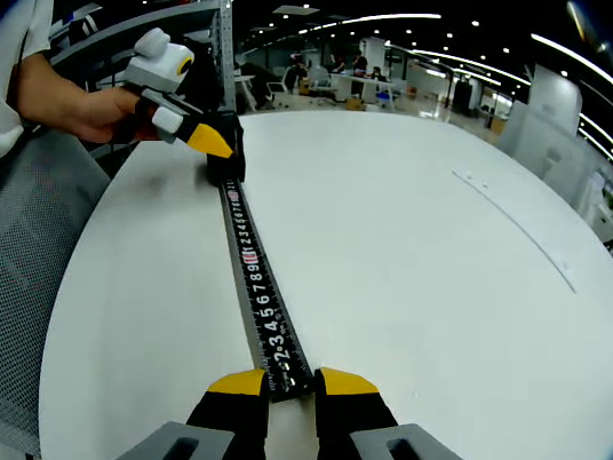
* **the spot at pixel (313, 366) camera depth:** 12 cm
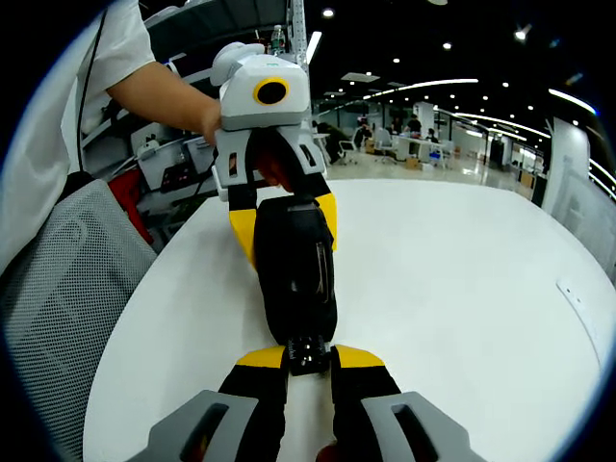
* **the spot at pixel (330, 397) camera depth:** 10 cm
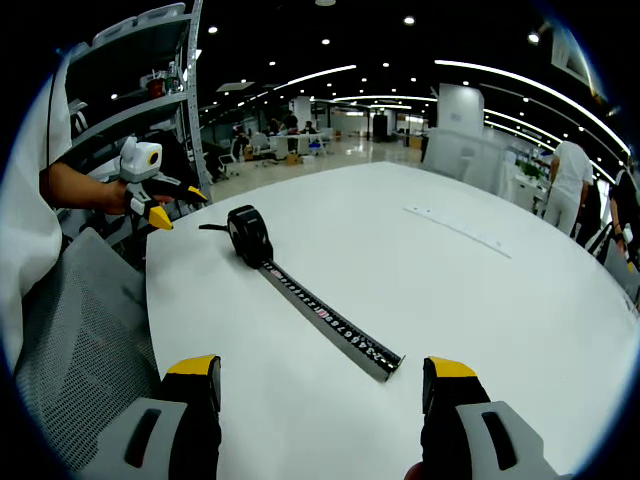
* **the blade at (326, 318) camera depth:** 23 cm
